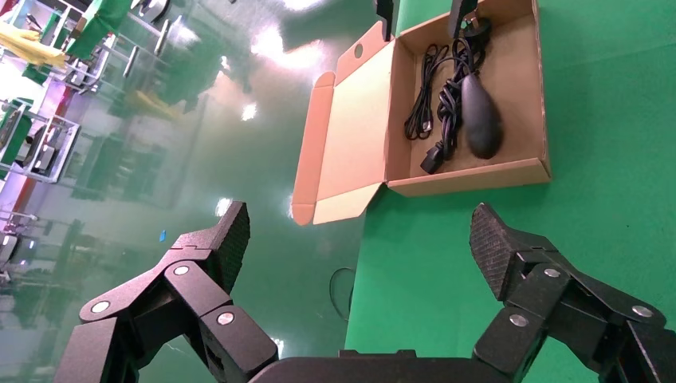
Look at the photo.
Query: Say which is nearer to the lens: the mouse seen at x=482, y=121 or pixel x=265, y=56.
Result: The mouse seen at x=482, y=121
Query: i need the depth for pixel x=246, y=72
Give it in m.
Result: 2.35 m
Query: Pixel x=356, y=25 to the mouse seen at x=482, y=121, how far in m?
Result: 1.59 m
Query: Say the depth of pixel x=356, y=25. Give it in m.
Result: 1.79 m
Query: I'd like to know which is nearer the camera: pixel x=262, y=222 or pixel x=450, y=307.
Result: Pixel x=450, y=307
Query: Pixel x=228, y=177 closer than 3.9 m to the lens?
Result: Yep
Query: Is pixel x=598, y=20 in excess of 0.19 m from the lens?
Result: Yep
